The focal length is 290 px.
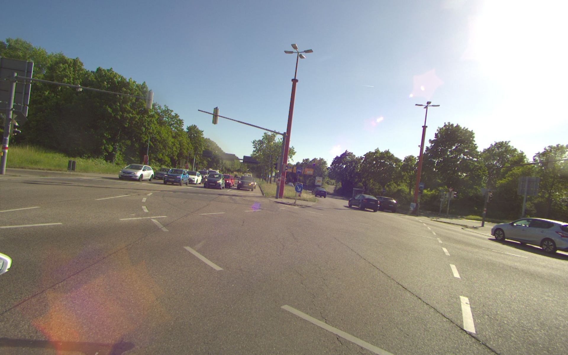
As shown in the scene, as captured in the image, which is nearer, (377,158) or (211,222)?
(211,222)

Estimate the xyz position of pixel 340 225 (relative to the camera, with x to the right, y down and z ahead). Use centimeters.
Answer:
(232, 164, 1236)

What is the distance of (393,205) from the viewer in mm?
30717

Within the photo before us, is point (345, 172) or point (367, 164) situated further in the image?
point (345, 172)

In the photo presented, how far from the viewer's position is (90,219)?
7.32 m

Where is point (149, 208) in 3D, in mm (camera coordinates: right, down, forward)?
(-4915, 795, 10583)

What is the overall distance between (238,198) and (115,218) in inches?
474

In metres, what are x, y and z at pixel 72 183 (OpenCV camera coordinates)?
(-12.34, -0.11, 16.90)

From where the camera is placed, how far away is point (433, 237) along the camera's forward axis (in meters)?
13.0

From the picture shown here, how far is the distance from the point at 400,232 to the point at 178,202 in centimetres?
1013

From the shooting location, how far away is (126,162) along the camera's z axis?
49091mm

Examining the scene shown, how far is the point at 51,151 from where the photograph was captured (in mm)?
33793

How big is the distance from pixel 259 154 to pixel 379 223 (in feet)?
163

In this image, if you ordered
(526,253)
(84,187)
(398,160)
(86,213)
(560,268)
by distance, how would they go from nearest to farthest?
1. (86,213)
2. (560,268)
3. (526,253)
4. (84,187)
5. (398,160)

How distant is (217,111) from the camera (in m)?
21.8

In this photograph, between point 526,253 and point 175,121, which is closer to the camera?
point 526,253

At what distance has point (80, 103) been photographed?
35.5 meters

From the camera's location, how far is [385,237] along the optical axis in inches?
424

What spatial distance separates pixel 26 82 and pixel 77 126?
21417mm

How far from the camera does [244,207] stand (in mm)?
14766

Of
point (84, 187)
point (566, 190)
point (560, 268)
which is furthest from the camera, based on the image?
point (566, 190)

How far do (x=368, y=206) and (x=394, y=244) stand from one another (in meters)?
17.0

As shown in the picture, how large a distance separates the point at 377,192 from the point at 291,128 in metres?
45.0
